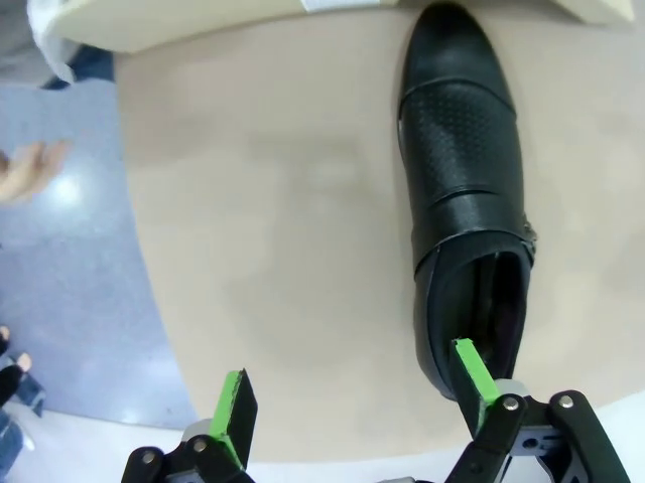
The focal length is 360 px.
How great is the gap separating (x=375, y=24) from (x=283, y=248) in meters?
0.182

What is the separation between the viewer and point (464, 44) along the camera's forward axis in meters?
0.197

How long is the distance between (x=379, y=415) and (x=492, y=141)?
0.261 metres

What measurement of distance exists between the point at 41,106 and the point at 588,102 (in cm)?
167.3

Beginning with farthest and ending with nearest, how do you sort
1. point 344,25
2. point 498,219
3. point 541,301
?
point 541,301
point 344,25
point 498,219

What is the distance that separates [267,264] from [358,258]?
0.071 meters

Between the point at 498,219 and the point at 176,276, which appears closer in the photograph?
the point at 498,219

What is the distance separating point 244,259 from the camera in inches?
11.13

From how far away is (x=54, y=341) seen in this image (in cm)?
139.1

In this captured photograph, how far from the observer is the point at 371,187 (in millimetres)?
260

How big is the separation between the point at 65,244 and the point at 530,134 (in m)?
1.589

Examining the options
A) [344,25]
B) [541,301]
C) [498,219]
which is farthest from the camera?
[541,301]

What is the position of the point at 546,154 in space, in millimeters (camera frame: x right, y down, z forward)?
(171, -85, 244)

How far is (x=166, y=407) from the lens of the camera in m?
1.448

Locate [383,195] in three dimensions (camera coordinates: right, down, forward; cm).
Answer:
(3.9, -4.9, 26.2)

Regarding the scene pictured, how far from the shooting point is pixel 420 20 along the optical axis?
20.6 cm

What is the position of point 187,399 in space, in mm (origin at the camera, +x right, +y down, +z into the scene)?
(-613, 597, 1418)

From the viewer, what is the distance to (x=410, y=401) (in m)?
0.322

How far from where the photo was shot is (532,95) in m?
0.229

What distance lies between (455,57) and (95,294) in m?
1.537

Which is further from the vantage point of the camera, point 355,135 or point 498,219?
point 355,135

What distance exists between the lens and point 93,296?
1.292 meters
